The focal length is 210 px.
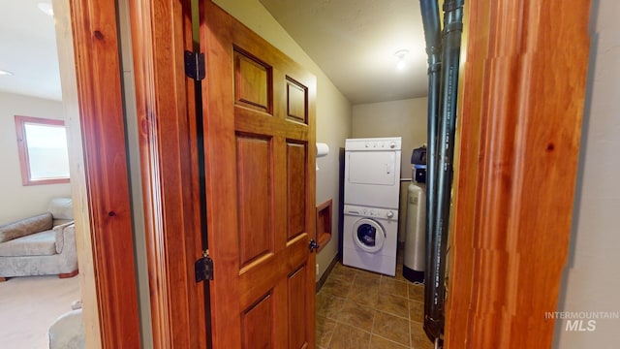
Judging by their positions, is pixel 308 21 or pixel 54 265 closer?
pixel 308 21

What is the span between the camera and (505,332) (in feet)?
0.83

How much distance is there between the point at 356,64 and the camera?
2.12m

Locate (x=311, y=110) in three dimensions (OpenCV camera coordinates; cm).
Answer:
(1, -43, 140)

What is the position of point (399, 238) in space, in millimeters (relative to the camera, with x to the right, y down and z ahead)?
(1444, 1038, 3414)

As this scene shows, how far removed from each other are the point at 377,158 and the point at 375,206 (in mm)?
613

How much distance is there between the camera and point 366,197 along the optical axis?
2791mm

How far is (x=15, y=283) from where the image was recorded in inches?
104

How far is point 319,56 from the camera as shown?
1983mm

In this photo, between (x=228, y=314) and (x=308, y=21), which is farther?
(x=308, y=21)

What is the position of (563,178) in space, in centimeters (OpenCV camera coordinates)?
(27, 0, 23)

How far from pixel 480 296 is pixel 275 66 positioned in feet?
3.79

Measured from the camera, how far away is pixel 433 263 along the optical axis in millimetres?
1642

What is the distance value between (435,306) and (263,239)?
1495mm

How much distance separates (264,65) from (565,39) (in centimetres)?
104

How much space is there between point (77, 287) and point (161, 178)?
3.35 metres

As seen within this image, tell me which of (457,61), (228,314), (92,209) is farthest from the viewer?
(457,61)

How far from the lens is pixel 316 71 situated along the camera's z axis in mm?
2166

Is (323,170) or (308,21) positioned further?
(323,170)

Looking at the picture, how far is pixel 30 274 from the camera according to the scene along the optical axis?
2719 millimetres

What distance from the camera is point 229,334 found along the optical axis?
923 mm

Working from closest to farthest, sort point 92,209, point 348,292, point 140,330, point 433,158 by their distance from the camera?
1. point 92,209
2. point 140,330
3. point 433,158
4. point 348,292

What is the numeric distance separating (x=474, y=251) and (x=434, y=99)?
1696mm
